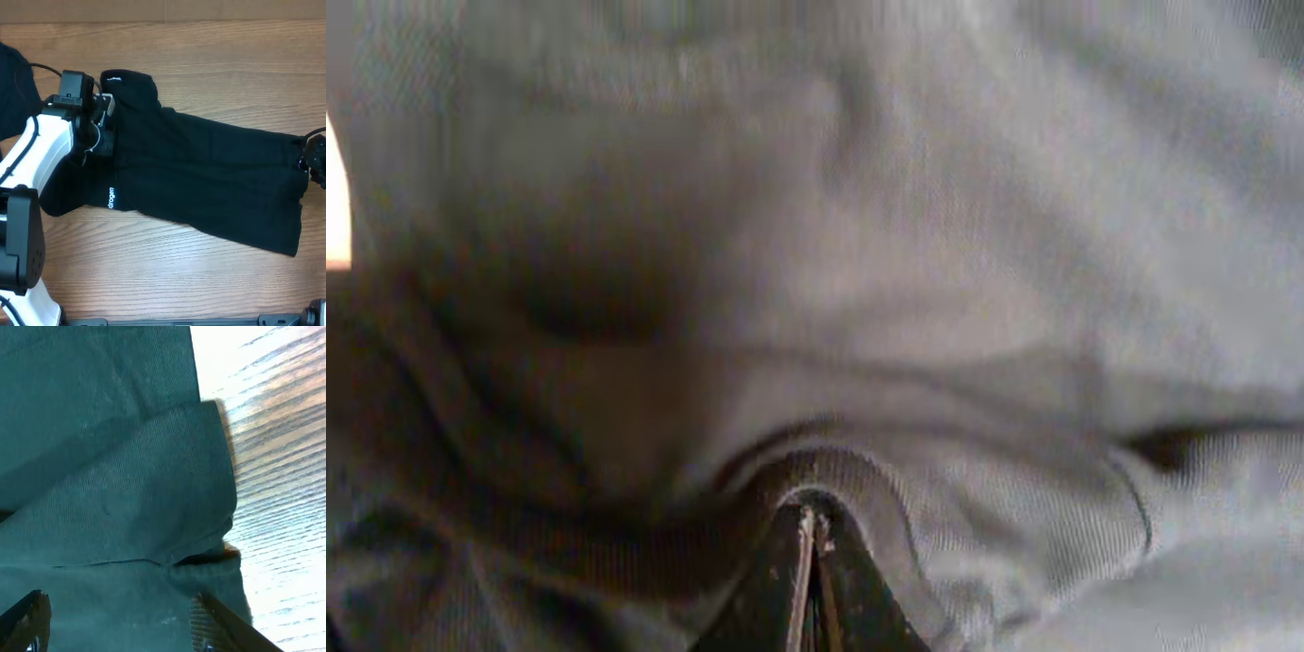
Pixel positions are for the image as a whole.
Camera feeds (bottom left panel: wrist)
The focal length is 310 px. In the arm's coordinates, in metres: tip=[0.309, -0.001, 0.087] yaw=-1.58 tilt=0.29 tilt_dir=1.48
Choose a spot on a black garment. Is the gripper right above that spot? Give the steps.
Black garment: pixel (56, 496)
Going straight down, the gripper lands at: (166, 495)
Gap right in the picture ≈ -0.070 m
Gap up in the picture ≈ -0.010 m
Picture right, in the arm's axes = (cos(yaw), sin(yaw)) = (cos(-1.58), sin(-1.58)) = (-0.009, -1.000)
Picture up, in the arm's axes = (-sin(yaw), cos(yaw)) = (1.000, -0.009)
Move = gap right · picture right + gap up · picture up = -0.070 · (-0.009, -1.000) + (-0.010) · (1.000, -0.009) = (-0.009, 0.070) m
Goal = tip + move = (0.309, -0.001) + (-0.009, 0.070) = (0.300, 0.069) m
Length of the move = √((-0.009)² + 0.070²) = 0.071 m
Lined up (within 0.02 m)? 0.071 ≥ 0.02, so no
